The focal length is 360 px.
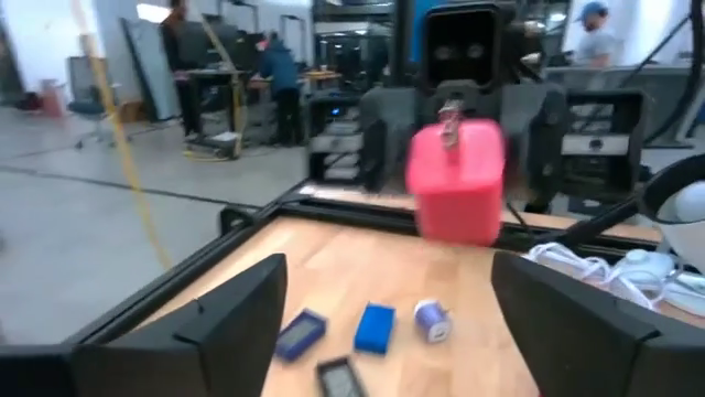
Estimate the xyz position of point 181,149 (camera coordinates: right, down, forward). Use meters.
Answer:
(-2.265, -0.689, 4.623)

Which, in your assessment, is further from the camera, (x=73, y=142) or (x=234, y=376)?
(x=73, y=142)

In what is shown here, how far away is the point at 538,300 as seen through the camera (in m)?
0.083

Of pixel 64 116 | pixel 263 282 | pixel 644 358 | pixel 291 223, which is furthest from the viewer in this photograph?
pixel 64 116

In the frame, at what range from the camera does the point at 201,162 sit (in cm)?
413.2

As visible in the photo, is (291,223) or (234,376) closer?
(234,376)

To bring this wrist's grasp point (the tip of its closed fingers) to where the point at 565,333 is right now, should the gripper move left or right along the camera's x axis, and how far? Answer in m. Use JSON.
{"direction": "right", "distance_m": 0.034}

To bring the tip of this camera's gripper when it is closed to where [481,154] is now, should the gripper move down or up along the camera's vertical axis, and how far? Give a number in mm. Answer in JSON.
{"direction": "up", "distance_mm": 36}

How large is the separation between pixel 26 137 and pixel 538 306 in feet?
21.454

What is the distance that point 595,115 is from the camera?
186 mm

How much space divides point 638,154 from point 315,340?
327mm

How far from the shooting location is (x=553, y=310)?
0.078m

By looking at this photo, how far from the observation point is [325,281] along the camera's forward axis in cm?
49.5

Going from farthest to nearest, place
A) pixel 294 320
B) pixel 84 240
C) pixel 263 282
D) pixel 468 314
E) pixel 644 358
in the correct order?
pixel 84 240 > pixel 468 314 > pixel 294 320 > pixel 263 282 > pixel 644 358

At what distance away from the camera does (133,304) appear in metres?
0.417

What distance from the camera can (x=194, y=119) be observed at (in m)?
4.304

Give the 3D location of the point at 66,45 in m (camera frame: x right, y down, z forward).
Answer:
(-4.157, -2.254, 5.089)

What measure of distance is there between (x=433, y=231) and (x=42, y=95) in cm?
690.3

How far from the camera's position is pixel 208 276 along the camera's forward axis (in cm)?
50.1

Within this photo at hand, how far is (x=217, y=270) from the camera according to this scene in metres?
0.514

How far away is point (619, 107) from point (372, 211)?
0.522 m

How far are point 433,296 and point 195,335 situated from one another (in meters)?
0.437

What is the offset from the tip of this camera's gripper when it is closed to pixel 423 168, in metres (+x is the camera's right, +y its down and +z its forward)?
(0.015, -0.032, 0.024)

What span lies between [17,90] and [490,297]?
7103 mm

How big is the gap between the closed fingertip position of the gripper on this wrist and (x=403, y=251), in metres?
0.474

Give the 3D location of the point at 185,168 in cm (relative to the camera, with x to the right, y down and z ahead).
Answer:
(-185.4, -37.4, 388.4)

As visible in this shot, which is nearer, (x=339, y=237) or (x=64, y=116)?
(x=339, y=237)
